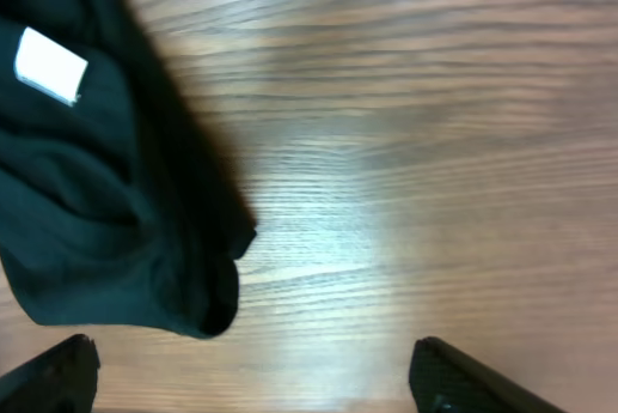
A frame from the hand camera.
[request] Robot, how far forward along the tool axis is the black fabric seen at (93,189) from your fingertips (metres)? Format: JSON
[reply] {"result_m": 0.148}
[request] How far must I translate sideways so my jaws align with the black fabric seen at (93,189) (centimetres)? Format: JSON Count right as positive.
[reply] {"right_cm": -9.8}
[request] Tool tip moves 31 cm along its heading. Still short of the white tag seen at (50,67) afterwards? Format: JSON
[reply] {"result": false}
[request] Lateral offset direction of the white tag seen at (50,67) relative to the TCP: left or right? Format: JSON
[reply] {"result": "left"}
